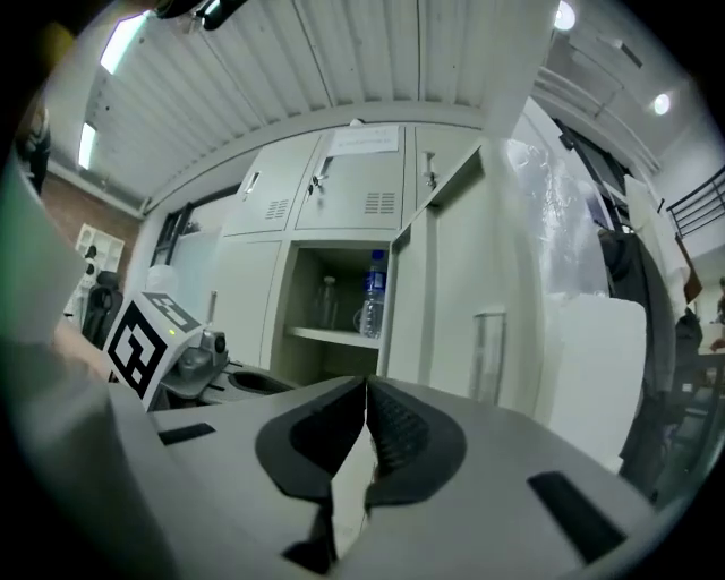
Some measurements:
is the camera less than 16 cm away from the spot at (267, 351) no
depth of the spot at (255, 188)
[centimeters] 48.1 cm
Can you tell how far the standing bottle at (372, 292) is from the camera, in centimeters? 42.6 cm
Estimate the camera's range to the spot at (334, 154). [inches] 17.6 in
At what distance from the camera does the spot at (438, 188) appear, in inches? 7.2 in
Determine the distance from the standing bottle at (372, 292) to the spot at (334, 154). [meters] 0.446 m
